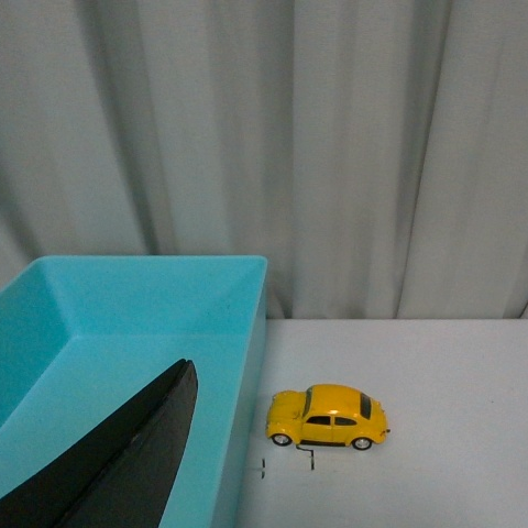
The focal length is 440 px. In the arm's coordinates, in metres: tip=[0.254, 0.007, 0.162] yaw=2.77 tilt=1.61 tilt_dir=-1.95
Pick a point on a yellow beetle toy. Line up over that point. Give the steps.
Yellow beetle toy: pixel (327, 417)
Where the gripper would land: below the picture
Gap right in the picture ≈ -0.002 m
Gap up in the picture ≈ 0.187 m
Picture right, in the arm's axes = (cos(yaw), sin(yaw)) = (cos(2.77), sin(2.77)) = (-0.932, 0.363)
Picture up, in the arm's axes = (-sin(yaw), cos(yaw)) = (-0.363, -0.932)
Move = gap right × picture right + gap up × picture up = -0.002 × (-0.932, 0.363) + 0.187 × (-0.363, -0.932) = (-0.066, -0.175) m
Target = tip + move = (0.254, 0.007) + (-0.066, -0.175) = (0.188, -0.168) m
Length of the move = √((-0.066)² + (-0.175)²) = 0.187 m
Lined up to begin with (within 0.02 m)? 0.187 ≥ 0.02, so no
